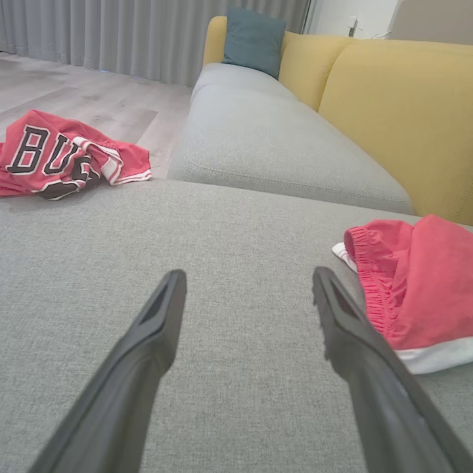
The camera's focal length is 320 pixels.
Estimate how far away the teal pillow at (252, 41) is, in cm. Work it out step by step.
Physical size ≈ 43.7 cm
Endpoints: (225, 38), (281, 46)
Size in pixels = √((281 − 225)² + (46 − 38)²) = 57 px
Distance = focal length × physical size ÷ size in pixels = 320 × 43.7 ÷ 57 = 245.3 cm
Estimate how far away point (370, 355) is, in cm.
7.2
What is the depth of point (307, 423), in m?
0.199
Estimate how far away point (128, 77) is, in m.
3.137
